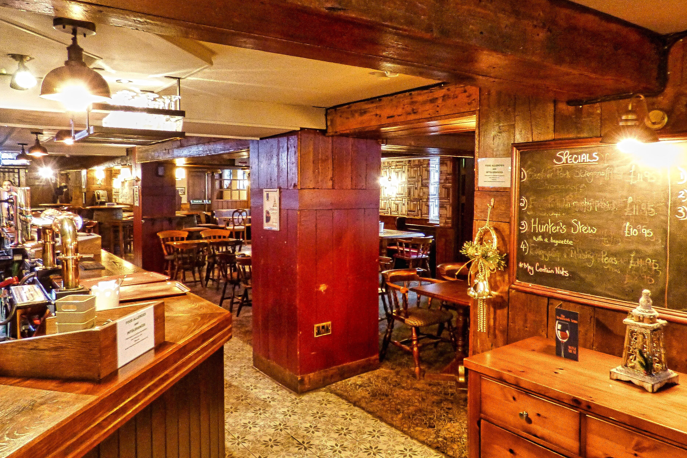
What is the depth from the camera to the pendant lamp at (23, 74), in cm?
215.0
